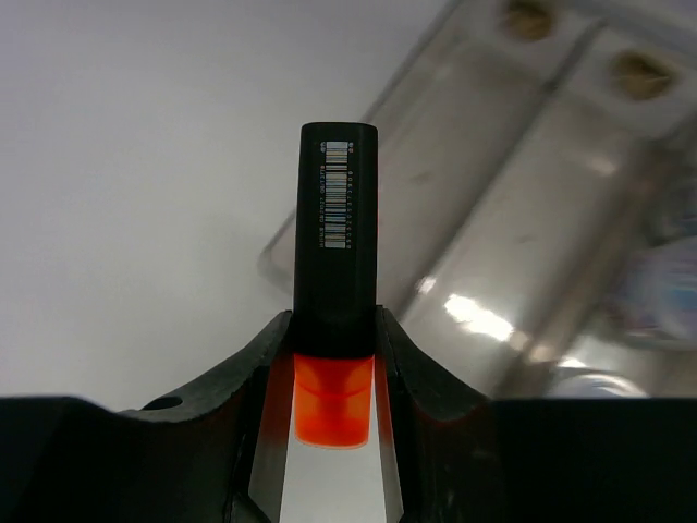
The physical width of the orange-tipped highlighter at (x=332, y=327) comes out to 2.5 cm.
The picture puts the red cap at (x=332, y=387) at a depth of 13.0 cm.
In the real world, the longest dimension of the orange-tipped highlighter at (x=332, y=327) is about 9.9 cm.
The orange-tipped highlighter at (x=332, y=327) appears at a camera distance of 13.1 cm.
